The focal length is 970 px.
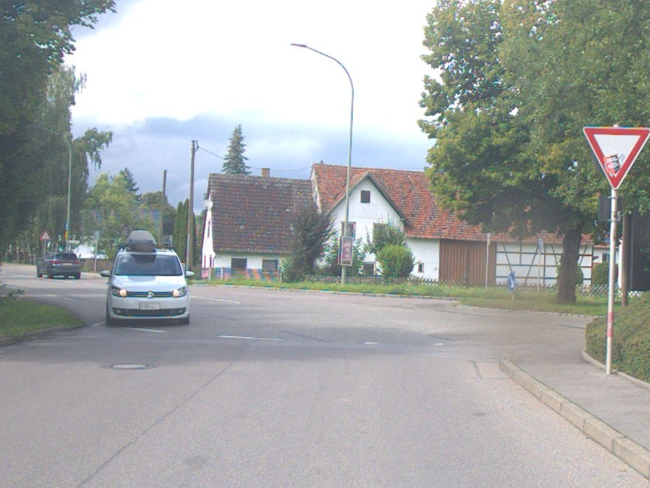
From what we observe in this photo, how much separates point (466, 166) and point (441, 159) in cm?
83

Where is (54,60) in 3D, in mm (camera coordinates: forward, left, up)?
(16780, 4490, 2913)

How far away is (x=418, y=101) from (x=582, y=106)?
653 inches

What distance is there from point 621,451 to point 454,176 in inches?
897

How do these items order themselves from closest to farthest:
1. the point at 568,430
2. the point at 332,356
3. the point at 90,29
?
the point at 568,430 → the point at 332,356 → the point at 90,29

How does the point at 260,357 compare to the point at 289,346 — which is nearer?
the point at 260,357

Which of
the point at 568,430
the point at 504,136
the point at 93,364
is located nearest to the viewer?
the point at 568,430

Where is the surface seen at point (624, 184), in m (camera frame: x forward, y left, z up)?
(12.13, -3.80, 0.73)

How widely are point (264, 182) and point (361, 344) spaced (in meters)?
53.1

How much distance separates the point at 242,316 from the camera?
24.7 m

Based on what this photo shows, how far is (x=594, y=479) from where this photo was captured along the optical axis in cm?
679

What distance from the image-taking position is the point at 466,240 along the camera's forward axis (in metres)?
69.2

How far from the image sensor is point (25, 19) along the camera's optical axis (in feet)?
55.6

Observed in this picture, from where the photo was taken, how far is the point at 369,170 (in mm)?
71889

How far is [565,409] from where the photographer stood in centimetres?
986

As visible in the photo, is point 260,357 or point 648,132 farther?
point 260,357

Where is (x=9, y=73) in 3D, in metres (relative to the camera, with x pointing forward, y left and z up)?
(15.46, 4.80, 2.49)

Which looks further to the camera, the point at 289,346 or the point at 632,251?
the point at 289,346

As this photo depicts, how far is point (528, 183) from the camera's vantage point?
104 feet

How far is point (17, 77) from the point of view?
15787mm

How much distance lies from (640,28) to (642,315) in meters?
3.81

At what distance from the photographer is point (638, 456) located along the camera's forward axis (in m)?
7.35

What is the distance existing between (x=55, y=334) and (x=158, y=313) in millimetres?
2943
